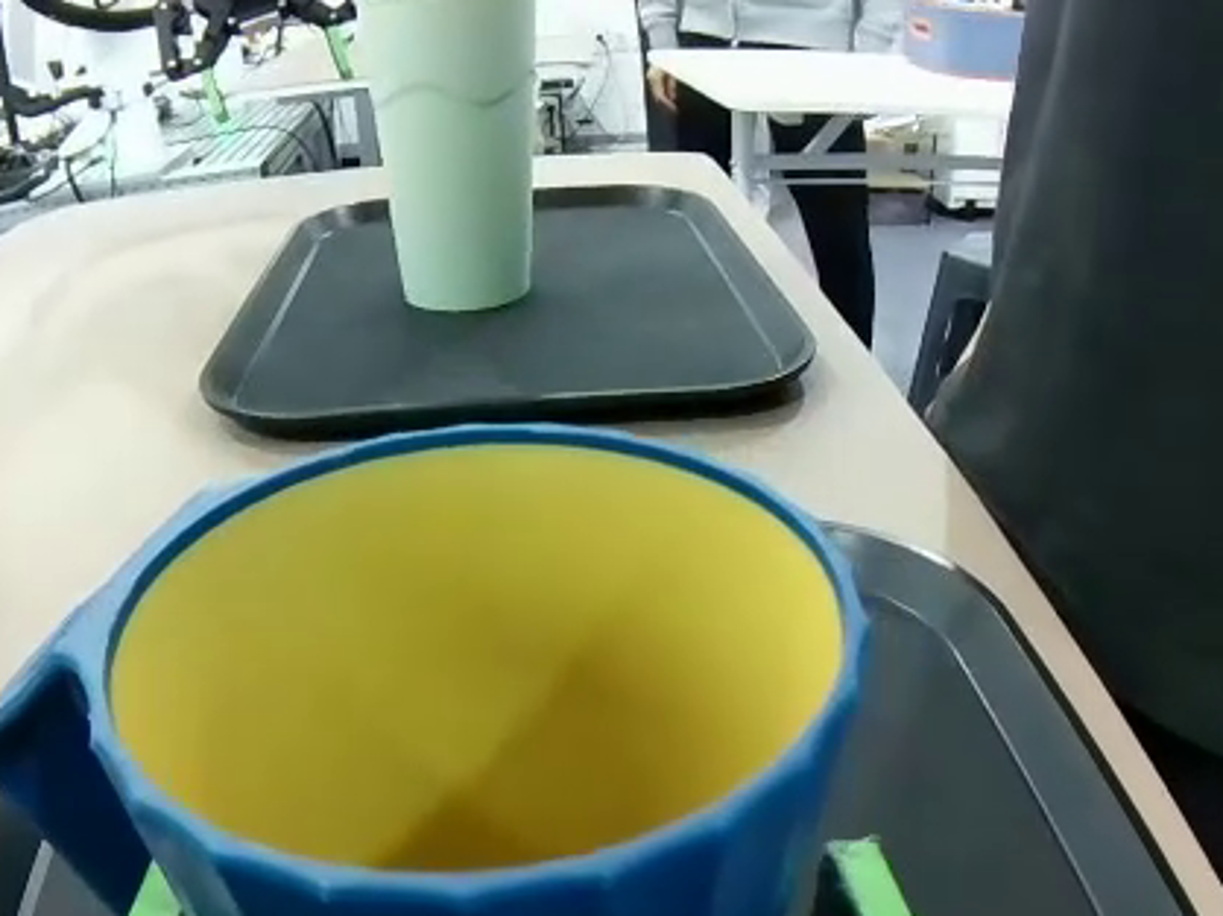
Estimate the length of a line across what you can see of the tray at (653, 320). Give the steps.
Physical span ≈ 27.0 cm
Opposite edges: (232, 326), (781, 294)
Span in pixels = sqrt((781 - 232)^2 + (326 - 294)^2) = 550 px
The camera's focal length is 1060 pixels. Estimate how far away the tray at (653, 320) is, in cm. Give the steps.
Distance = focal length * physical span / span in pixels = 1060 * 27.0 / 550 = 52.0 cm
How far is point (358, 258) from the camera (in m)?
0.609
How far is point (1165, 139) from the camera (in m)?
0.247
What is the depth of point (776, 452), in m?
0.389
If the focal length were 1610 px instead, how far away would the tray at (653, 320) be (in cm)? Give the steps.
Distance = focal length * physical span / span in pixels = 1610 * 27.0 / 550 = 79.0 cm
